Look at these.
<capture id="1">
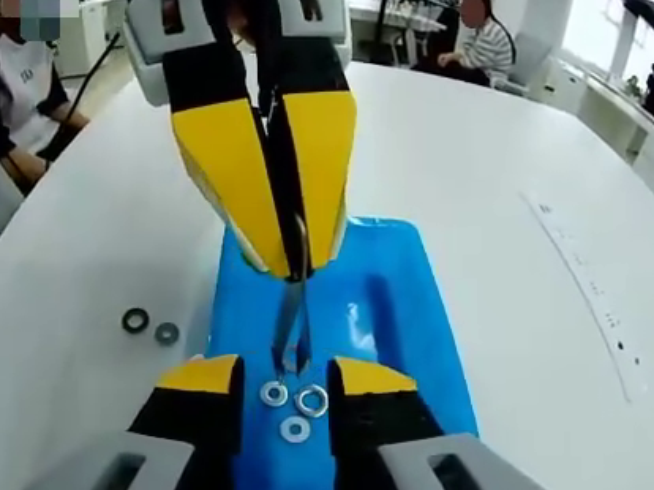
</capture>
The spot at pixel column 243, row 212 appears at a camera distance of 77 millimetres.
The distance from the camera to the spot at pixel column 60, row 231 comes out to 222 millimetres.
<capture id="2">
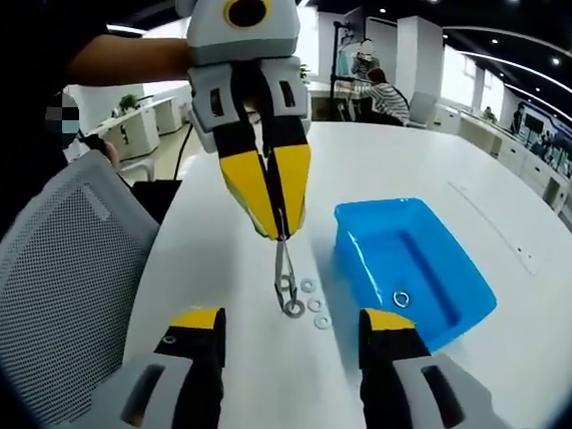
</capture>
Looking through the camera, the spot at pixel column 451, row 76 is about 2833 millimetres away.
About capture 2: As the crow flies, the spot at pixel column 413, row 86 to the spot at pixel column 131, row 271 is 4269 millimetres.
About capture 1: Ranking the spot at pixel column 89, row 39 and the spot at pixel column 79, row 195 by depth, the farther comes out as the spot at pixel column 89, row 39.
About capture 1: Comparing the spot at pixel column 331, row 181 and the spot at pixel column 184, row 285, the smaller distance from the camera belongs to the spot at pixel column 331, row 181.
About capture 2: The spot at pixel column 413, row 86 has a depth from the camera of 2774 millimetres.
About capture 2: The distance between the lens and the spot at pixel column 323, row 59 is 3248 millimetres.
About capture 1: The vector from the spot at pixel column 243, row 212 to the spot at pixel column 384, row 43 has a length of 2333 millimetres.
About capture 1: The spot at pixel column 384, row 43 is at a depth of 1940 millimetres.
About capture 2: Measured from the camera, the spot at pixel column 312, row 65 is 3326 millimetres away.
